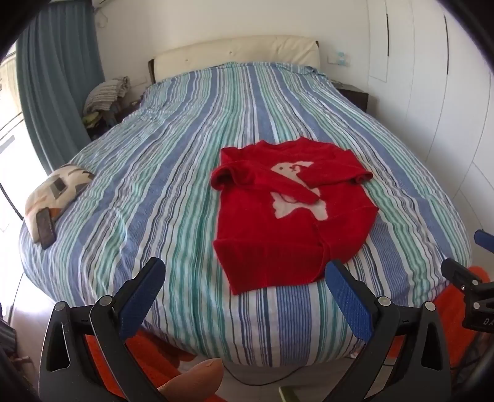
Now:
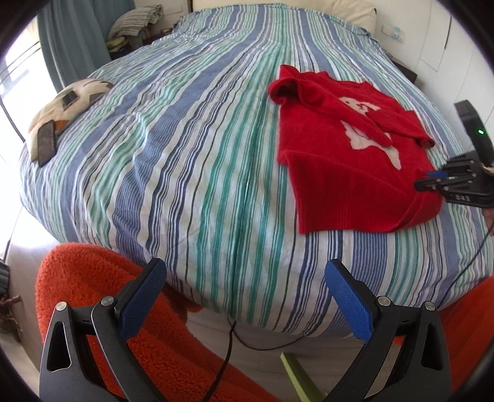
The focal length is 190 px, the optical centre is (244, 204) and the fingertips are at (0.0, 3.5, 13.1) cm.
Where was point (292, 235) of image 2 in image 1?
[228, 296]
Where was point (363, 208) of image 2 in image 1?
[279, 270]
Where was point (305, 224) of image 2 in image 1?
[235, 289]
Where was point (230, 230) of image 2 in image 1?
[188, 299]
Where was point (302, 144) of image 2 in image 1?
[234, 227]
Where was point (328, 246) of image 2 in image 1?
[256, 300]
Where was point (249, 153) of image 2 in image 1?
[196, 242]
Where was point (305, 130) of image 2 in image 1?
[237, 213]
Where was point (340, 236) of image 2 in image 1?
[265, 292]
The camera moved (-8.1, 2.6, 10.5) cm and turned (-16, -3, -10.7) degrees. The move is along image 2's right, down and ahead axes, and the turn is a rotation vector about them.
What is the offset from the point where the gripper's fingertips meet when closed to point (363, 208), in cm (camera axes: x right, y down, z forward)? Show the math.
Same point in image 1: (279, 270)
Lens distortion: too large to triangulate
Depth by eye: about 19.0 cm
Right of the camera: about 13.8 cm
Down from the camera: about 0.4 cm
From the fingertips = (right, down, depth) - fingertips = (13.8, 0.4, 19.0) - (0.0, 3.5, 13.1) = (13.8, -3.1, 5.9) cm
Between the fingers? no
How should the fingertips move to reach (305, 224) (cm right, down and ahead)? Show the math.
Same point in image 1: (235, 289)
Lens distortion: too large to triangulate
Depth by eye: about 19.5 cm
Right of the camera: about 6.6 cm
Down from the camera: about 2.1 cm
From the fingertips = (right, down, depth) - fingertips = (6.6, 2.1, 19.5) - (0.0, 3.5, 13.1) = (6.6, -1.4, 6.4) cm
Between the fingers? no
